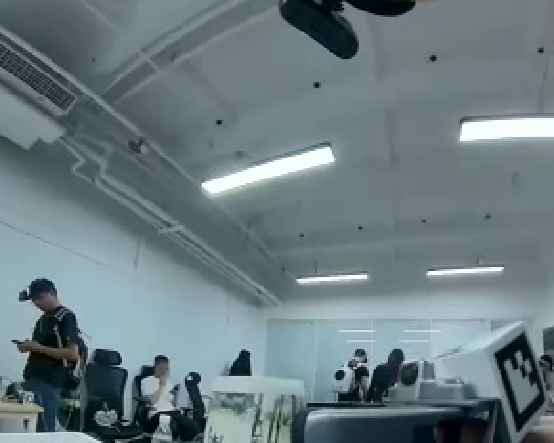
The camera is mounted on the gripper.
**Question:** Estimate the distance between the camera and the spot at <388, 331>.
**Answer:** 553 cm

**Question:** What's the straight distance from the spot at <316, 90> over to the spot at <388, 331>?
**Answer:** 456 cm

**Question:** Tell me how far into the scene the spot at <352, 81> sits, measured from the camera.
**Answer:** 289 cm

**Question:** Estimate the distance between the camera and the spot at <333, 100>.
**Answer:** 311 cm

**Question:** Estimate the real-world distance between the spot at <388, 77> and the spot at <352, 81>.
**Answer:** 34 cm

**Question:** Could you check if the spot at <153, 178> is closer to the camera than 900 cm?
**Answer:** Yes

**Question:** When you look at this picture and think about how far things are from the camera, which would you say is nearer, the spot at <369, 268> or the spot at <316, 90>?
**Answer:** The spot at <316, 90>

